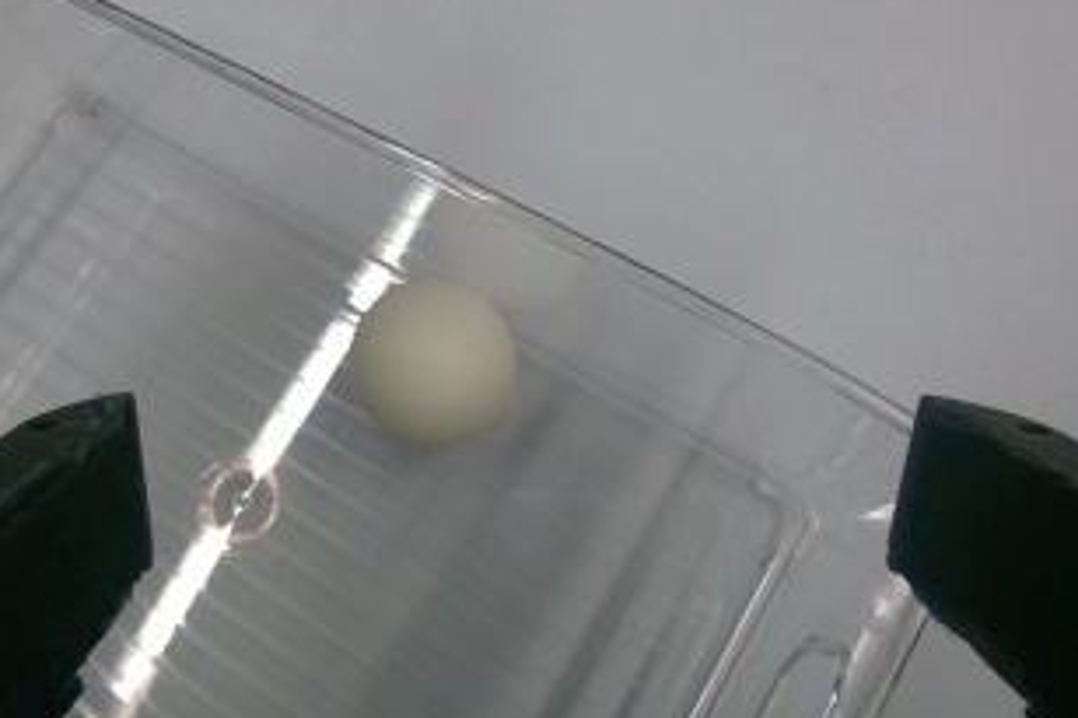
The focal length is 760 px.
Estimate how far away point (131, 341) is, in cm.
22.5
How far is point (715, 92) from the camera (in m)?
0.222
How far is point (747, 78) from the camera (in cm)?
22.1
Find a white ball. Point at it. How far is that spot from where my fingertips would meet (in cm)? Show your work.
Where the fingertips would meet: at (516, 422), depth ~ 11.4 cm
White ball: at (432, 359), depth ~ 19.2 cm
Ahead = object depth - fingertip depth = 19.2 - 11.4 = 7.8 cm
Right of the fingertips ~ -1.4 cm
Down from the fingertips ~ -1.1 cm
Straight-line distance = sqrt(ahead**2 + right**2 + down**2) = sqrt(7.8**2 + (-1.4)**2 + (-1.1)**2) = 8.0 cm
